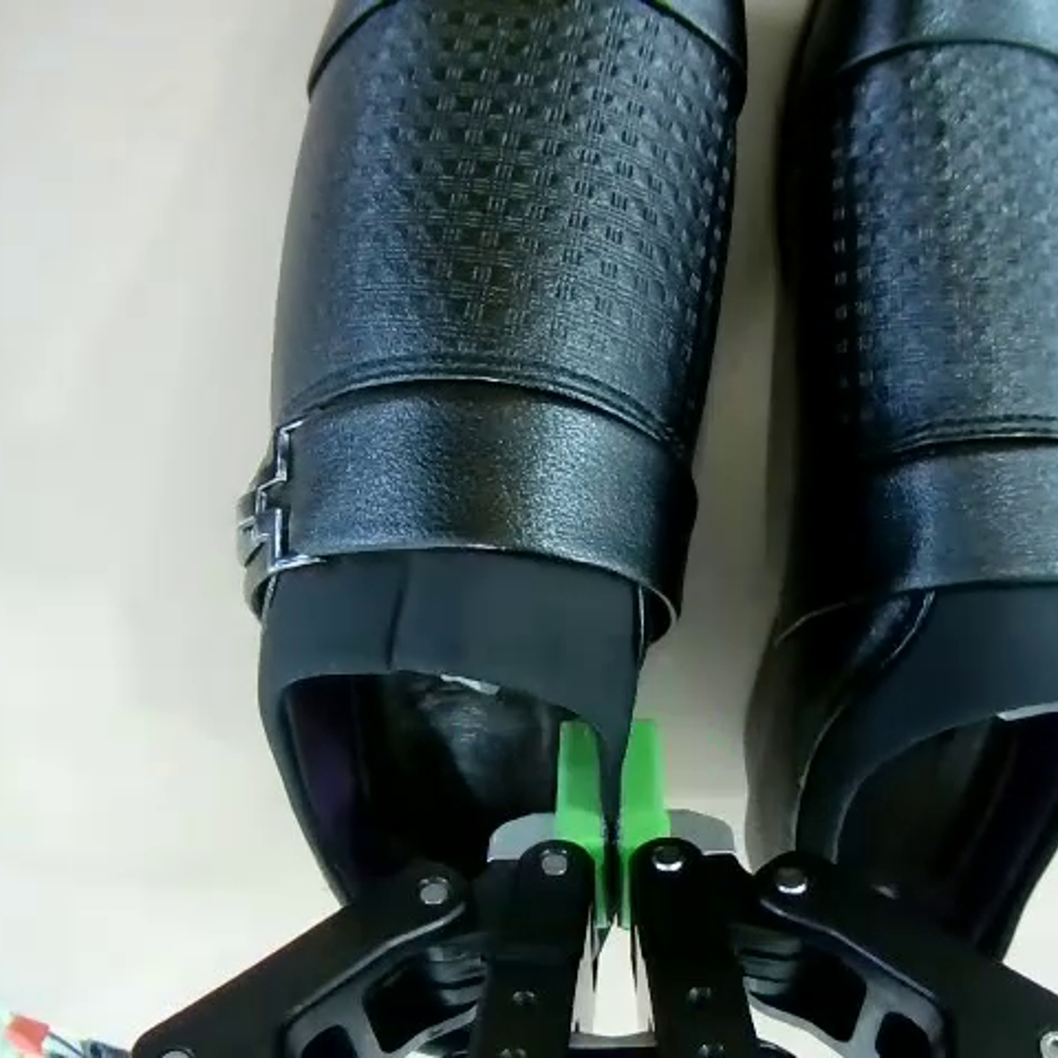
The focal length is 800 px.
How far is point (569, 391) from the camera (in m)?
0.107
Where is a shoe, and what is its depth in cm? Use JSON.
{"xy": [466, 512], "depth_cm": 10.3}
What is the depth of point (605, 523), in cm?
10.9
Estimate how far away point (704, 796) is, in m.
0.243
